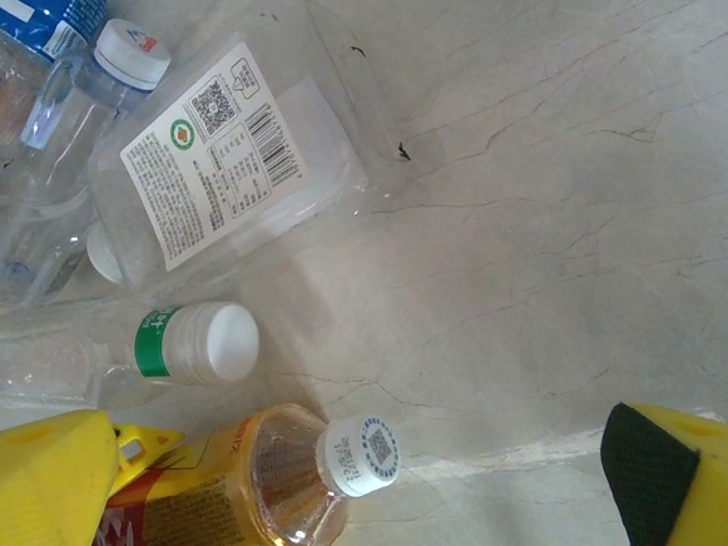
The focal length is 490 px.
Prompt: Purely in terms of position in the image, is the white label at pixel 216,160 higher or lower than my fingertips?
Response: Higher.

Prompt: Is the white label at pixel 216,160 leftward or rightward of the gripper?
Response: left

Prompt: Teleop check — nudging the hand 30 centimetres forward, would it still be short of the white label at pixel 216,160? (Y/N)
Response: N.

